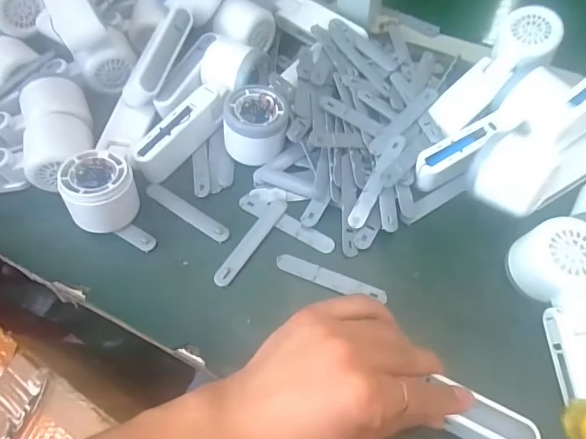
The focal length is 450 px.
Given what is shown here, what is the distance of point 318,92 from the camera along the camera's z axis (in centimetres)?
42.9

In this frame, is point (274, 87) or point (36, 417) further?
point (36, 417)

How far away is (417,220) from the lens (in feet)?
1.292

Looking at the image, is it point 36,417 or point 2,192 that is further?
point 36,417

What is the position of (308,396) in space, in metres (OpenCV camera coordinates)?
(0.009, 0.099, 0.249)

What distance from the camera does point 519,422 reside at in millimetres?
283

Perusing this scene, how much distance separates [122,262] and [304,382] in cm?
20.7

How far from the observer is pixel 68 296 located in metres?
0.376

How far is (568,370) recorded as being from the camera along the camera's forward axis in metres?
0.315

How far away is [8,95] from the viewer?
16.59 inches

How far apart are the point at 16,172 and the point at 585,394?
1.588 feet

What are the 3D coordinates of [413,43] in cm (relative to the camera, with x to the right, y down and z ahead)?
(13.3, -19.4, 49.1)

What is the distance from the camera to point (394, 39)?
1.631 feet

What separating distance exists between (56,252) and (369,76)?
33.8 centimetres

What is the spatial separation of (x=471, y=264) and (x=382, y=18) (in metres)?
0.312

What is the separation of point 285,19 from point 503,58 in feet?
0.760

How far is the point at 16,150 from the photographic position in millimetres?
400

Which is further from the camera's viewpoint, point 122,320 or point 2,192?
point 2,192

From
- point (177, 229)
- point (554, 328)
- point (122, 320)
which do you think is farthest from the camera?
point (177, 229)

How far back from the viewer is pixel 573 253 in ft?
1.064

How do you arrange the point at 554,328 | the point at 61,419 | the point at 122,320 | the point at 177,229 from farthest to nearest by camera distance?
the point at 61,419
the point at 177,229
the point at 122,320
the point at 554,328

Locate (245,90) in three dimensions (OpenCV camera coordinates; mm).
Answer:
(-44, -118, 408)

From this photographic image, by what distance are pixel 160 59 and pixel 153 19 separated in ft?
0.243
